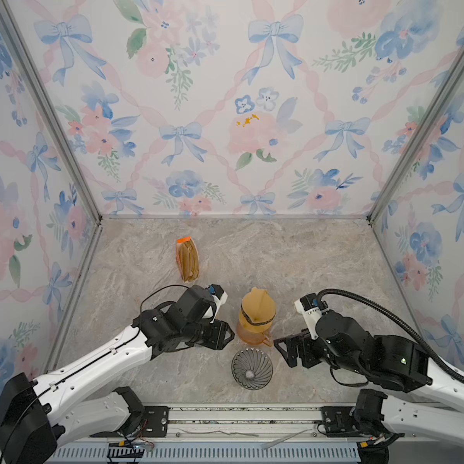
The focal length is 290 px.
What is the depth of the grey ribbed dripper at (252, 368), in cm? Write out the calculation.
Opposite edges: (237, 354), (266, 383)
Physical size ≈ 10.5 cm
Apparent size = sqrt((266 - 237)^2 + (383 - 354)^2) = 41 px
Distance = focal length * physical size / apparent size = 290 * 10.5 / 41 = 74.3 cm
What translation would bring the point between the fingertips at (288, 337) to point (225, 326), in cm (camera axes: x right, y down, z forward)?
-15.6, -3.2, -2.2
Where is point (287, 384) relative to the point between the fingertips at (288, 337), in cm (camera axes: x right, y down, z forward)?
2.4, 16.8, 10.8
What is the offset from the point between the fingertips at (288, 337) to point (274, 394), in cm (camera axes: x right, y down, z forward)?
-1.7, 18.8, 9.2
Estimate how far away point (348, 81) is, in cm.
87.5
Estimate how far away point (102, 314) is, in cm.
96.0
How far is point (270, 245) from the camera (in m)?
1.154
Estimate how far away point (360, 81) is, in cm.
87.5
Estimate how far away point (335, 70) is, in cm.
85.3
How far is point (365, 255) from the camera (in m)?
1.128
